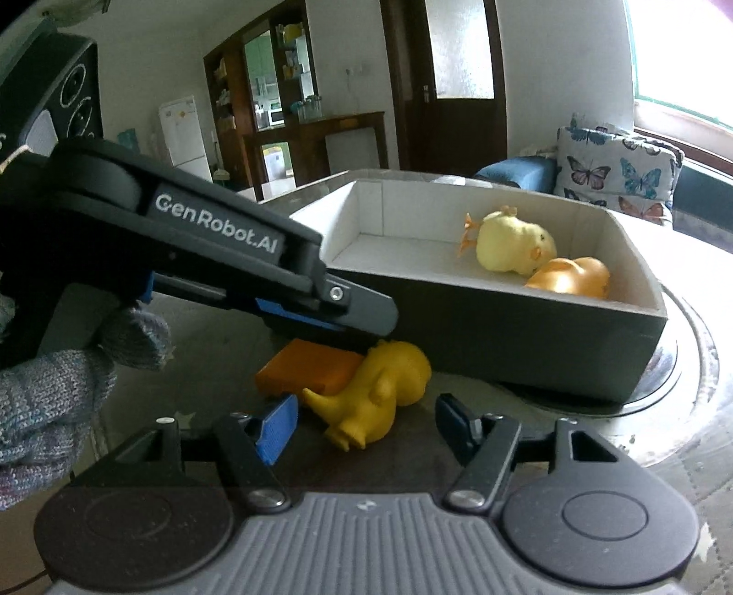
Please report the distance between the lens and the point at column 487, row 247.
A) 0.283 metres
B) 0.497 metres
A
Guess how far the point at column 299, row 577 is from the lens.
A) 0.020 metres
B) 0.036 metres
B
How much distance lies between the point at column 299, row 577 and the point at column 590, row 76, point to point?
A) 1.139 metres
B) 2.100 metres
B
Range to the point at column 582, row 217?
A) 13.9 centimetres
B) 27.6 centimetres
B
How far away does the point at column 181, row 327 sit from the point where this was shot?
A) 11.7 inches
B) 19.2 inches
A
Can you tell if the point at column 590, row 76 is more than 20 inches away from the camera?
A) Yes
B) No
A
